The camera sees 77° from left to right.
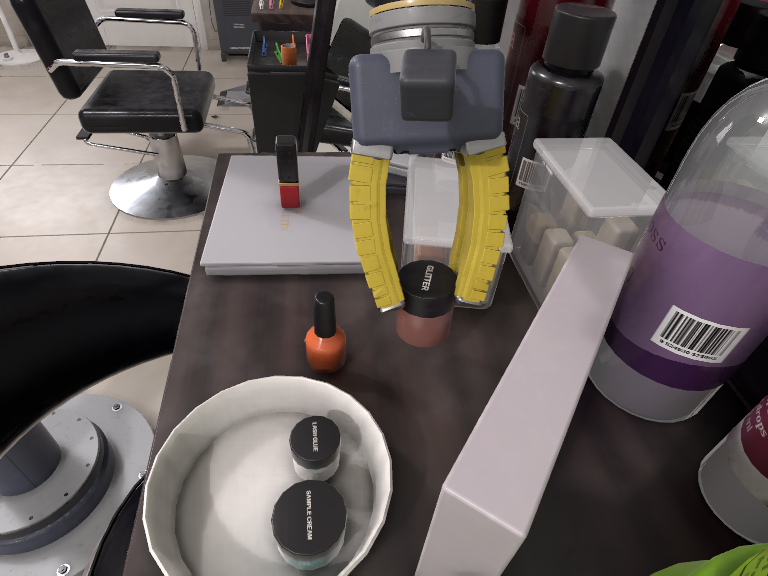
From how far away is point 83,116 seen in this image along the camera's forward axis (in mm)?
1844

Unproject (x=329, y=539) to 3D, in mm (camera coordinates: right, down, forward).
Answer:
(-29, 135, 259)

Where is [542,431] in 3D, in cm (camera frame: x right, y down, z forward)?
(6.7, 6.0, 20.3)

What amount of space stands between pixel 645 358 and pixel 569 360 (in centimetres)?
13.5

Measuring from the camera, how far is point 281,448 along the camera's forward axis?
1.061 feet

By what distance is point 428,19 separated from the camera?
262mm

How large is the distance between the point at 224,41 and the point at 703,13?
12.450 feet

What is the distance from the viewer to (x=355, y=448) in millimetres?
327

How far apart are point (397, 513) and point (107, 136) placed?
2987 millimetres

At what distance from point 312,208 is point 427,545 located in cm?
36.9

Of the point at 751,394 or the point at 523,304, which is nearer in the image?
the point at 751,394

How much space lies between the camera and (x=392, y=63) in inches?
10.71

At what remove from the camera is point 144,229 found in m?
2.082

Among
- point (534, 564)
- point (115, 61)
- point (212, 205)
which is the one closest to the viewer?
point (534, 564)

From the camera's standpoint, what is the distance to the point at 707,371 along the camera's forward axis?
318 mm

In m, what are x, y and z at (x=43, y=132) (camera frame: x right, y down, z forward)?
(-1.872, -0.855, 2.661)

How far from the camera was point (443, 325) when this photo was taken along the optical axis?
1.145 feet

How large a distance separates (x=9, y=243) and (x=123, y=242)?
439 mm

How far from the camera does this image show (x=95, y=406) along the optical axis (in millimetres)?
1391

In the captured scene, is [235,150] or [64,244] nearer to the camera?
[64,244]

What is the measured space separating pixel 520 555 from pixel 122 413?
1383 mm

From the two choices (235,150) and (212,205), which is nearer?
(212,205)

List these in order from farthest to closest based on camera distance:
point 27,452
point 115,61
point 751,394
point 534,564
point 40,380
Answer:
point 115,61, point 27,452, point 40,380, point 751,394, point 534,564
